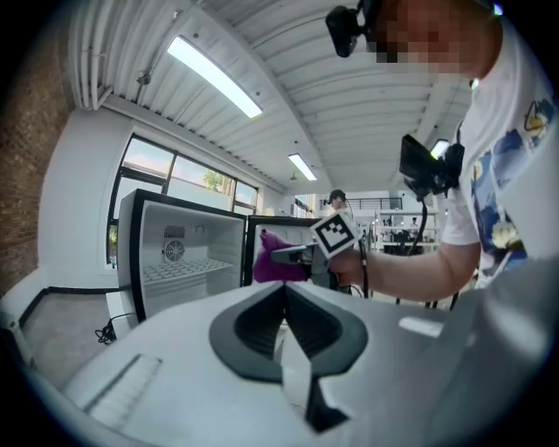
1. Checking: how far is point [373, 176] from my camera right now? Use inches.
117.5 inches
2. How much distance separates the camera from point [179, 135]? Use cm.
165.1 centimeters
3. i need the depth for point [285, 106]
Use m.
1.223 meters
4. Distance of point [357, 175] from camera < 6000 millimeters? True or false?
true
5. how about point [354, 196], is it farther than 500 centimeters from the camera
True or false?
false
